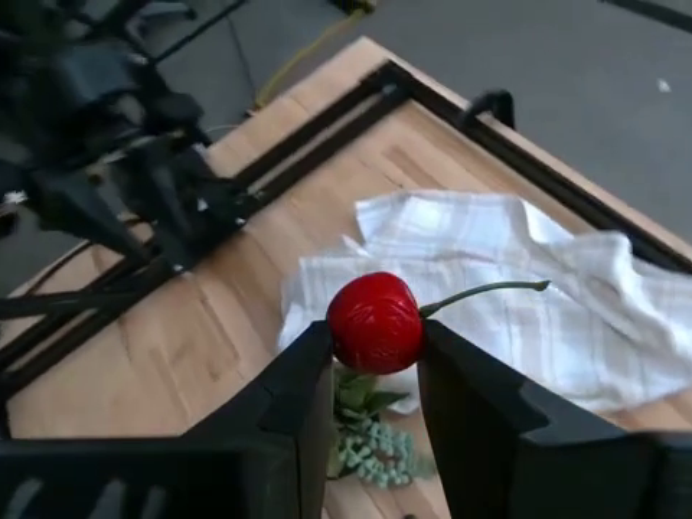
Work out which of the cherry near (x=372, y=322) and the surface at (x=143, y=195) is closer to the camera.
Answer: The cherry near (x=372, y=322) is nearer.
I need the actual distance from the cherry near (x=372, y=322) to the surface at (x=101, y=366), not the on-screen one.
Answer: My estimate is 63.1 centimeters.
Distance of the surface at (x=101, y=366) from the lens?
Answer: Estimated at 61.8 centimeters.
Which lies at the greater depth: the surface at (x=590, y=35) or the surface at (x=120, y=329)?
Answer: It's the surface at (x=590, y=35).
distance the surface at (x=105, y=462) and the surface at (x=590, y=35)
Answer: It's about 223.3 centimeters.
